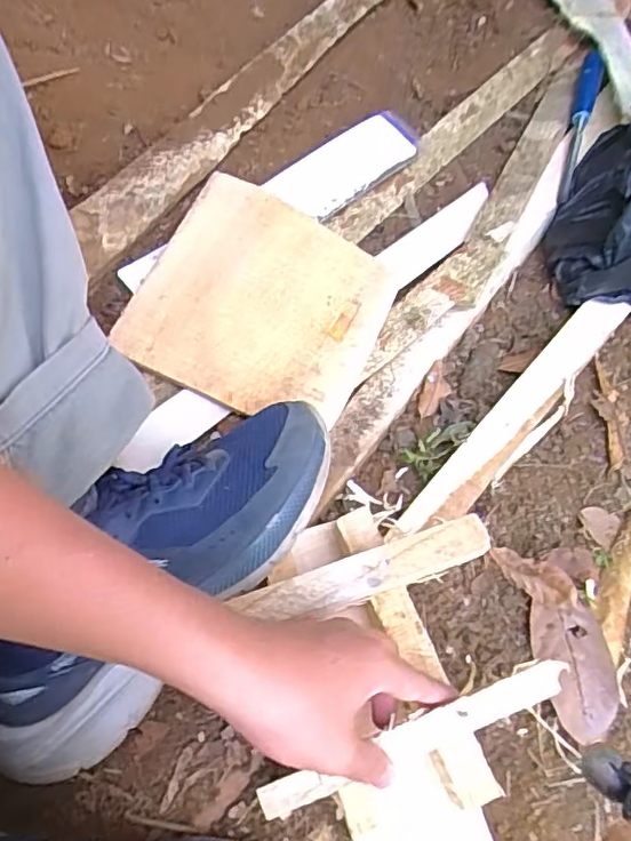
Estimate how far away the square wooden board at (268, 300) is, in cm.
55.9
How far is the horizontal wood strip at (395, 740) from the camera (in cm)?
38.6
